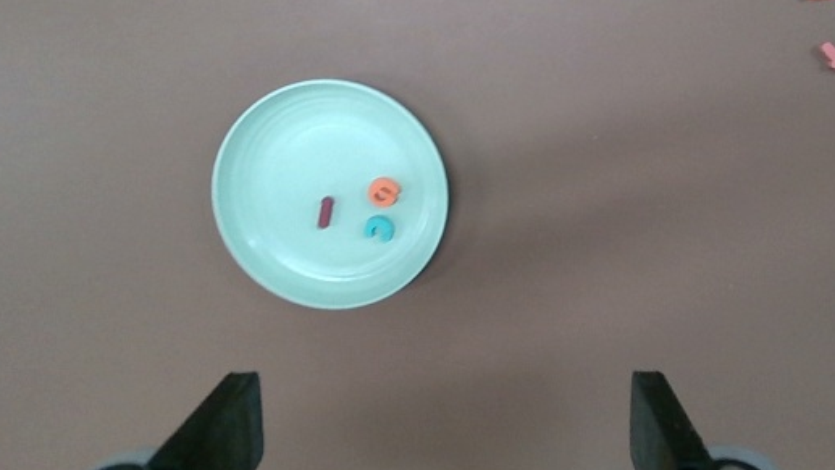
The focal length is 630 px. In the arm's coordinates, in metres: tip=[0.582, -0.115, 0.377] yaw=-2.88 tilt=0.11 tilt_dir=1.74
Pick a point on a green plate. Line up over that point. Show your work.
Green plate: pixel (315, 141)
Going straight down, the gripper lands at: (480, 135)
Offset right in the picture: about -0.141 m
Offset up in the picture: about -0.001 m
Picture right, in the arm's axes = (cos(yaw), sin(yaw)) = (cos(-2.88), sin(-2.88)) = (-0.966, -0.259)
Picture up, in the arm's axes = (-sin(yaw), cos(yaw)) = (0.259, -0.966)
Move = offset right * picture right + offset up * picture up = -0.141 * (-0.966, -0.259) + (-0.001) * (0.259, -0.966) = (0.136, 0.037) m
New position = tip + move = (0.582, -0.115) + (0.136, 0.037) = (0.718, -0.078) m
Length of the move = sqrt(0.136^2 + 0.037^2) = 0.141 m
Lined up to begin with (within 0.02 m)? 0.141 >= 0.02, so no
